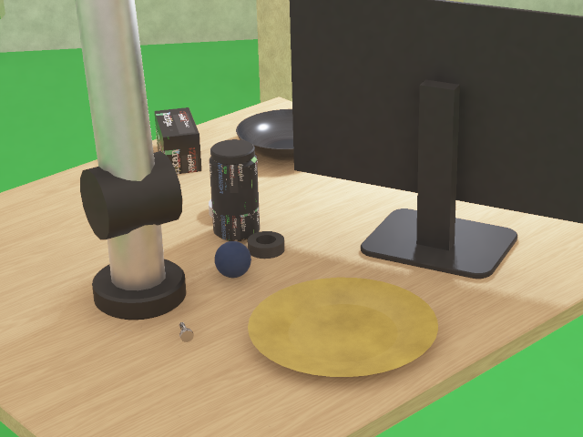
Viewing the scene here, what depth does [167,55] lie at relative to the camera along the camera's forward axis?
512.8 centimetres

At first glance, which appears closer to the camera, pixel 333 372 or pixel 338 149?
pixel 333 372

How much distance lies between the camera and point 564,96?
6.020 feet

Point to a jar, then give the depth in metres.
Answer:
(234, 189), 2.023 metres

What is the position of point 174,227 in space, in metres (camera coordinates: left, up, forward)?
(0.196, -0.014, 2.124)

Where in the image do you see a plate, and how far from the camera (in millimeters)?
(342, 327), 1817 millimeters

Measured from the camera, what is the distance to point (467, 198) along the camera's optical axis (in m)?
1.978

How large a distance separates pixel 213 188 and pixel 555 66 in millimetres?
575

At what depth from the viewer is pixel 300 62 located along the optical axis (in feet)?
6.609

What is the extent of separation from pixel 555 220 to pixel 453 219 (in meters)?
0.217

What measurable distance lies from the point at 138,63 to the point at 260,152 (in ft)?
1.938

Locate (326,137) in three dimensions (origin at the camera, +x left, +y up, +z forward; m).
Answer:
(-0.057, 0.132, 2.050)

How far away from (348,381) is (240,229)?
1.433 feet

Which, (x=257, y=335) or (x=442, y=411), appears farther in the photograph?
(x=442, y=411)

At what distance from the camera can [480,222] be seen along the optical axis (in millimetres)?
2087

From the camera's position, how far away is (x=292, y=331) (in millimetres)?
1809

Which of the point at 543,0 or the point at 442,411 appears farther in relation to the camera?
the point at 543,0

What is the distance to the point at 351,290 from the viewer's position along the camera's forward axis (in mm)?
1894

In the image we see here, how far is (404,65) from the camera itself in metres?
1.932
